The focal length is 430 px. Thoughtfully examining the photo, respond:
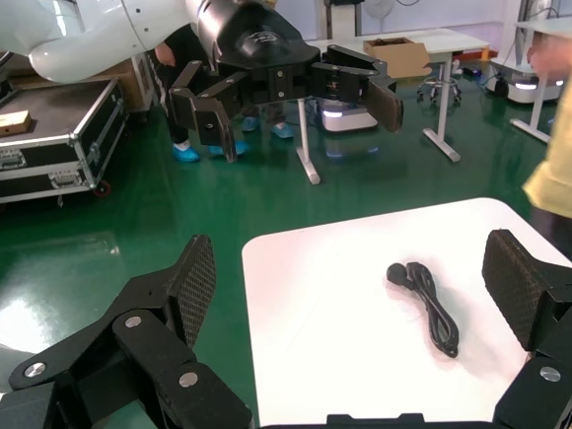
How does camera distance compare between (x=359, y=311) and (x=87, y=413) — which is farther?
(x=359, y=311)

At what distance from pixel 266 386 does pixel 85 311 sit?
152.4 cm

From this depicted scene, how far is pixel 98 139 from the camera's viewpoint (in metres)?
2.600

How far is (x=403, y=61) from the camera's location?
2.253 meters

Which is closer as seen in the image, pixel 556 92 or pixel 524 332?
pixel 524 332

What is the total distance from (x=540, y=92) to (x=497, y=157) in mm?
637

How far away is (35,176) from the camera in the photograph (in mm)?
2333

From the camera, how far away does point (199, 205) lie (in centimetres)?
251.3

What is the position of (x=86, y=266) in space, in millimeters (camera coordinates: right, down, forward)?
(-941, 249, 2111)

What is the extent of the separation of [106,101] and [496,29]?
317.9 centimetres

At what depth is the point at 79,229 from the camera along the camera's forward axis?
7.870ft

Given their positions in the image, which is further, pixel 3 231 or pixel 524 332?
pixel 3 231

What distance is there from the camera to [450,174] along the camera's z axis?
2.576 meters

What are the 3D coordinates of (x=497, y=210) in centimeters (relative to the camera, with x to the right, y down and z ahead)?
(45.0, -0.8, 87.8)

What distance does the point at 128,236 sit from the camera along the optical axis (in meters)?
2.311

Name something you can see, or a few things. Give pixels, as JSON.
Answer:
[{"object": "cable", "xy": [432, 310]}]

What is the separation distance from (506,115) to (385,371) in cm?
327.6

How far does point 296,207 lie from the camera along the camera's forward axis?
2400 mm
